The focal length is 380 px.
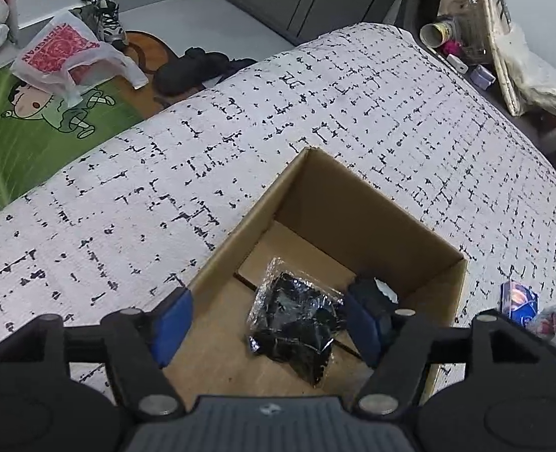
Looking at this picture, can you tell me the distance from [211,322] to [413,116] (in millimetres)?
399

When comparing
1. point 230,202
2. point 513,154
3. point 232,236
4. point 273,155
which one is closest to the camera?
point 232,236

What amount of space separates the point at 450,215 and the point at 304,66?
265 millimetres

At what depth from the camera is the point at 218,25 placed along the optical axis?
1.254m

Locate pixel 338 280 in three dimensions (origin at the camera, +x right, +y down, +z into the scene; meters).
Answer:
(0.052, 0.047, 0.319)

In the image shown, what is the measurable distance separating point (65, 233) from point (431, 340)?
26.0 cm

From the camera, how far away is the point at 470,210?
42.8 centimetres

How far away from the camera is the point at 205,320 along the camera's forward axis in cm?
26.7

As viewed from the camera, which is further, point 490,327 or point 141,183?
point 141,183

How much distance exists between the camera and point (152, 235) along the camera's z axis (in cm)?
28.5

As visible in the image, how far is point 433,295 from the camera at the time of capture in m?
0.266

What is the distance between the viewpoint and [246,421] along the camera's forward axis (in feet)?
0.189

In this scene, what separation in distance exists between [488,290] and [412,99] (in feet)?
0.996

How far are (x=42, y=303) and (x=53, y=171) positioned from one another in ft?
2.107

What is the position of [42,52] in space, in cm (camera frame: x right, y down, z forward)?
(-63.0, -45.6, 78.0)

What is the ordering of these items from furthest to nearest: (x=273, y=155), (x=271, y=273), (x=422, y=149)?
(x=422, y=149) → (x=273, y=155) → (x=271, y=273)

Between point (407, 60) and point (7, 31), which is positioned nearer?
point (407, 60)

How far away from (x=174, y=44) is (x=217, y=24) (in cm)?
22.8

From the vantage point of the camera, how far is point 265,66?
441 mm

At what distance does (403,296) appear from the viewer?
1.023 ft

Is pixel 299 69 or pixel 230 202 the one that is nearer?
pixel 230 202

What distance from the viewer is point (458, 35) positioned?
763 millimetres

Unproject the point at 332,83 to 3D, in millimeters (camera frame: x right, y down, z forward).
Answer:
(72, -184, 461)
